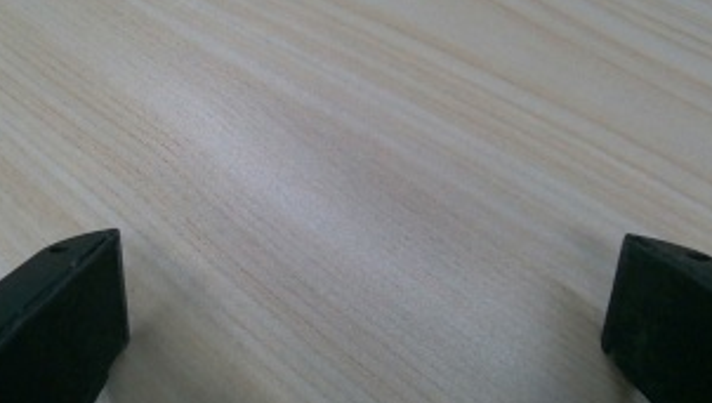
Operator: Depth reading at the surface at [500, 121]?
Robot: 5.0 inches.
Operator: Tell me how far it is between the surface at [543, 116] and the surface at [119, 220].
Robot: 4.0 inches.
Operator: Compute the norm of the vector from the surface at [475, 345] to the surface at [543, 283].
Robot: 0.8 inches.
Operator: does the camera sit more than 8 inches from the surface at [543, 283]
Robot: Nope.
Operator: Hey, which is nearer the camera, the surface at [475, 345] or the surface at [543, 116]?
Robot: The surface at [475, 345].
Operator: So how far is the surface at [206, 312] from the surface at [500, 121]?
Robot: 3.2 inches.
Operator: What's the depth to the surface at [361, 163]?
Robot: 4.6 inches.
